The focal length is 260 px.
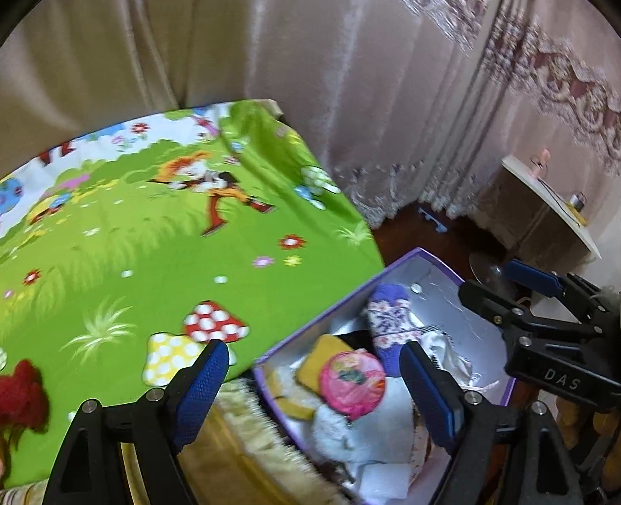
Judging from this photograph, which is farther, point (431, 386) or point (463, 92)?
point (463, 92)

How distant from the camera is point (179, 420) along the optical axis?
0.060 meters

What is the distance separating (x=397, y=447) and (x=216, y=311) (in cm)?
27.9

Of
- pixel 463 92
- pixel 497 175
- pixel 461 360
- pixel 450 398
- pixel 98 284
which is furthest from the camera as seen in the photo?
pixel 497 175

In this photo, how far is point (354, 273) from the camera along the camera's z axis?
0.321m

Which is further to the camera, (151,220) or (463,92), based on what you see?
(463,92)

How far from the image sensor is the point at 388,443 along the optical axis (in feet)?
0.809

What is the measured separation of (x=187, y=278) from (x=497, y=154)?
1751 mm

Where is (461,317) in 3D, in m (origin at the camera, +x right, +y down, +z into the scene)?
(0.244, 0.101, 0.357)

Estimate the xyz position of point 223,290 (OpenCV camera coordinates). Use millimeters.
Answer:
(-94, 41, 266)

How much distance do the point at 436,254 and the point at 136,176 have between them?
152.1 centimetres

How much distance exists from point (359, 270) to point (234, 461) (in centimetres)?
25.9

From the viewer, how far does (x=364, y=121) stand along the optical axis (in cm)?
76.8

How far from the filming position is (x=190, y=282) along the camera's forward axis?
0.264 metres

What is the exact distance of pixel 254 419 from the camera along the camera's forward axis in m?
0.170

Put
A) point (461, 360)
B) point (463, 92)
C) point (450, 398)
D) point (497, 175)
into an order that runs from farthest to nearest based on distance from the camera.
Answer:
point (497, 175)
point (463, 92)
point (461, 360)
point (450, 398)

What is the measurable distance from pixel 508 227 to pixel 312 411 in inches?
74.41

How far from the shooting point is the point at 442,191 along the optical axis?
155.1cm

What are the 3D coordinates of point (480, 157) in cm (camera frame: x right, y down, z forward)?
(103.6, -61.1, 126.5)

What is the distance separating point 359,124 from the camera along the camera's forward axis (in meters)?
0.775

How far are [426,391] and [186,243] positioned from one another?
0.307 m

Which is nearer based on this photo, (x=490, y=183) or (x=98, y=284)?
(x=98, y=284)

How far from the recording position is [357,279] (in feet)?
1.032
